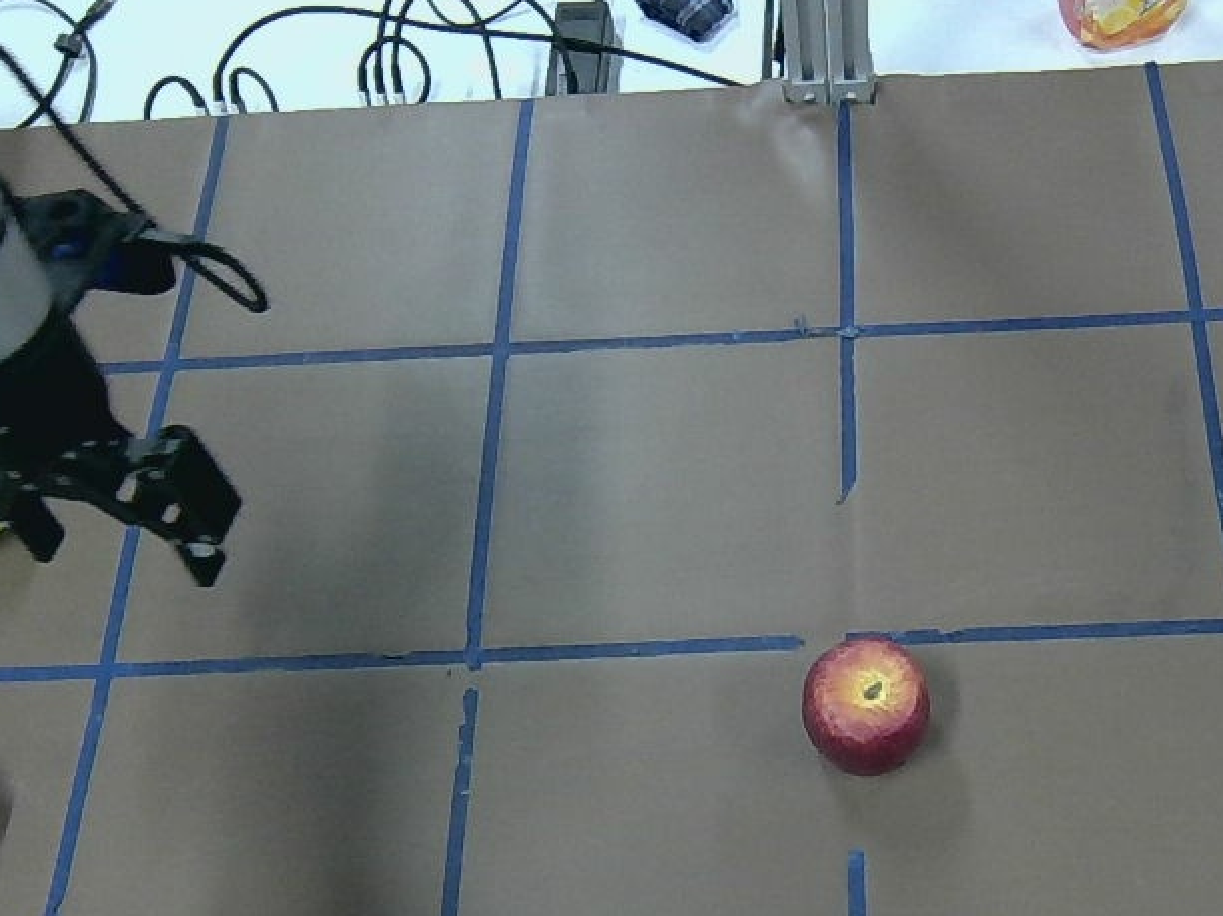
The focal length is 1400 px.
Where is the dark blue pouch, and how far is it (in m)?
(698, 9), 1.204 m
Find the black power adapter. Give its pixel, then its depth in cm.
(568, 71), 115.9 cm
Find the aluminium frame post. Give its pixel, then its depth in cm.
(827, 53), 102.4 cm
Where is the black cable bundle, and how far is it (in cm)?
(480, 9), 122.1 cm
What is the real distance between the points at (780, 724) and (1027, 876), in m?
0.176
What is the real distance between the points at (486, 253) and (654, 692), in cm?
38.6
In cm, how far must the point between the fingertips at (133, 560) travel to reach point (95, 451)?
10.9
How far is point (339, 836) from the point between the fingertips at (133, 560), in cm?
20.8
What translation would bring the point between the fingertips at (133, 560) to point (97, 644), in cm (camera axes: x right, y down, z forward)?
-10.8, 4.2, 17.2
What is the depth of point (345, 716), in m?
0.882
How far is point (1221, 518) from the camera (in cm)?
90.4
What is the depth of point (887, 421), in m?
0.946
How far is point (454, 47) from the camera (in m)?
1.228
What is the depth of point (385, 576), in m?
0.926
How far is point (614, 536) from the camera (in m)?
0.924
